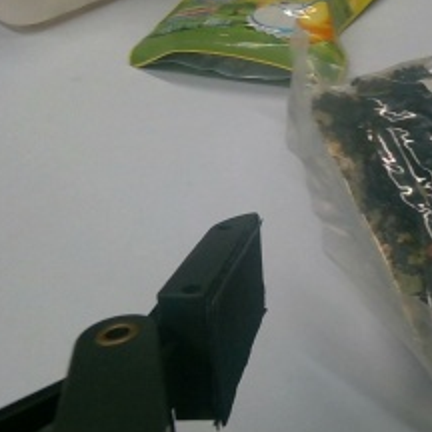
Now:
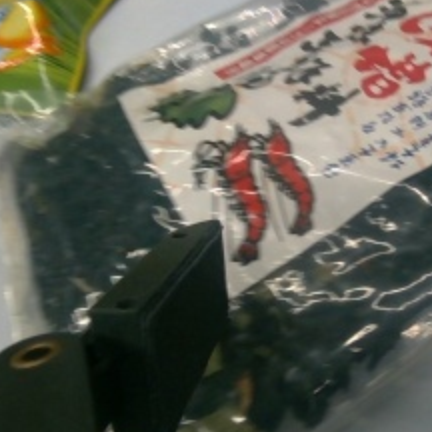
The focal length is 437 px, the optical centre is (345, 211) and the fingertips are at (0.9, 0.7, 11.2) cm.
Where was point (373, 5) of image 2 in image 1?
out of view
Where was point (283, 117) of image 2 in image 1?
out of view
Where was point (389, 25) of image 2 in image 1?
out of view
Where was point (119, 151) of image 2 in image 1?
out of view
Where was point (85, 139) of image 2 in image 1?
[405, 101]
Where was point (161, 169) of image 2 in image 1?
out of view
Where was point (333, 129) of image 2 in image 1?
out of view
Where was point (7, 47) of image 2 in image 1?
[306, 30]
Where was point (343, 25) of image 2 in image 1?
out of view
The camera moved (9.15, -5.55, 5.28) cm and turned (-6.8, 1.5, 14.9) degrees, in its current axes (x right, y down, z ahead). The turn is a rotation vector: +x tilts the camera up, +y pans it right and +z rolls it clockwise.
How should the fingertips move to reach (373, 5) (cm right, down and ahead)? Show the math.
In image 1: out of view, so can't triangulate
Estimated depth ~ 16.7 cm
Right of the camera = (x - centre x) * depth / focal length = (373 - 345) * 16.7 / 437 = 1.1 cm
Down from the camera = (y - centre y) * depth / focal length = (5 - 211) * 16.7 / 437 = -7.9 cm
From the fingertips = (right, down, depth) - fingertips = (1.1, -7.9, 16.7) - (0.9, 0.7, 11.2) = (0.2, -8.6, 5.5) cm
Between the fingers? no
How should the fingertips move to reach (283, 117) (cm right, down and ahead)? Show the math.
In image 1: out of view, so can't triangulate
Estimated depth ~ 13.1 cm
Right of the camera = (x - centre x) * depth / focal length = (283 - 345) * 13.1 / 437 = -1.9 cm
Down from the camera = (y - centre y) * depth / focal length = (117 - 211) * 13.1 / 437 = -2.8 cm
From the fingertips = (right, down, depth) - fingertips = (-1.9, -2.8, 13.1) - (0.9, 0.7, 11.2) = (-2.8, -3.5, 1.9) cm
Between the fingers? no
